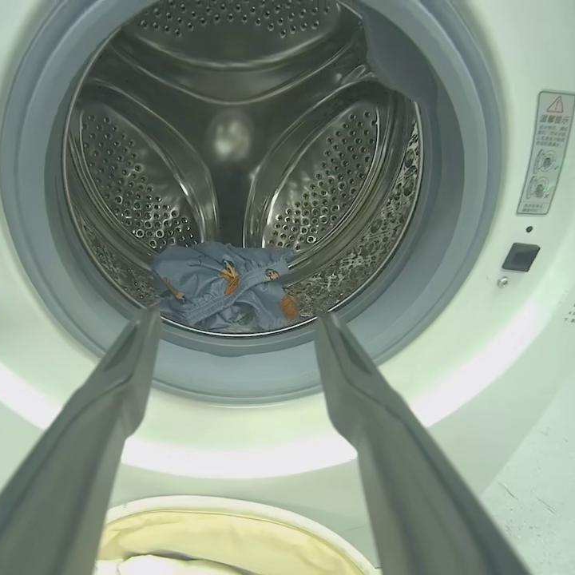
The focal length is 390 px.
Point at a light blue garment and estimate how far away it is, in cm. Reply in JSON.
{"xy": [219, 278], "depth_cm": 44.6}
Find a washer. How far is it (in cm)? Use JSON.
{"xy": [566, 101], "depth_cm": 23.4}
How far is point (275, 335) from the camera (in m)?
0.417
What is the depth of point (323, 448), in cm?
38.5
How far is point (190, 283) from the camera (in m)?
0.455
